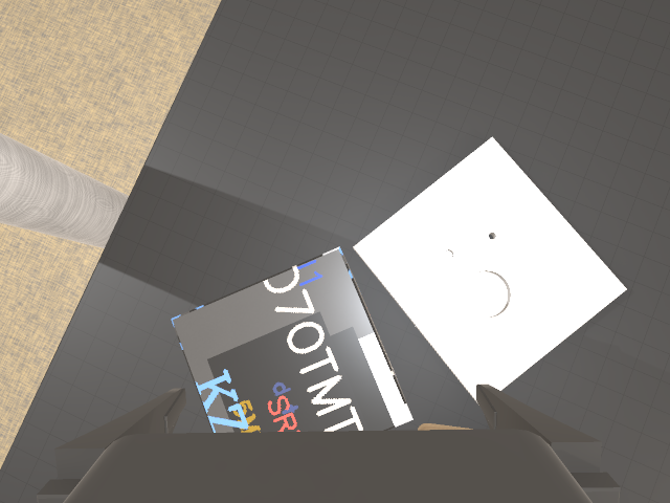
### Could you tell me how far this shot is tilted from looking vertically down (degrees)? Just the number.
8

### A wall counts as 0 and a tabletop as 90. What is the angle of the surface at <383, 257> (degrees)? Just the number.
90

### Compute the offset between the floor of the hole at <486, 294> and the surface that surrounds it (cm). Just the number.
0.8

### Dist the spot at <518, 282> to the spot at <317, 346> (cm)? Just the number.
21.2

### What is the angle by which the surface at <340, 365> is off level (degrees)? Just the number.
0

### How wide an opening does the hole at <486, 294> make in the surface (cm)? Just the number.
3.3

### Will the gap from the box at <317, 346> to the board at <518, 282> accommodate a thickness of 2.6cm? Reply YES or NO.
NO

